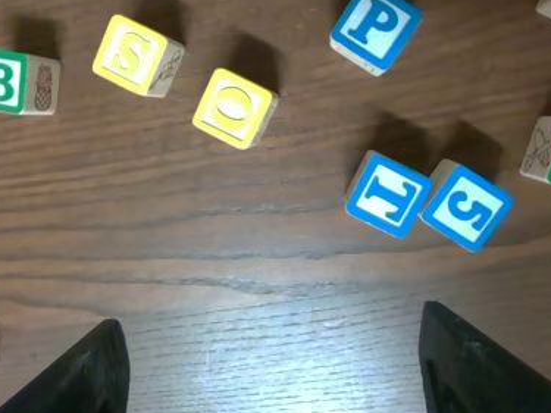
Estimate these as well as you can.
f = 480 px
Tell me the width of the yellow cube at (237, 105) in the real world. 3.3 cm
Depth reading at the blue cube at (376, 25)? 20.7 cm
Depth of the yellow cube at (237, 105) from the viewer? 22.0 cm
